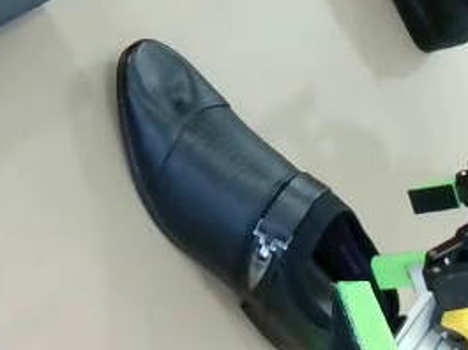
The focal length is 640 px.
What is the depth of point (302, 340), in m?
0.42
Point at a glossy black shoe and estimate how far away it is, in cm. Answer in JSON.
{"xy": [221, 193], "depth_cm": 41.3}
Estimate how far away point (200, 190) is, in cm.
41.7
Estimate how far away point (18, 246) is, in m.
0.39
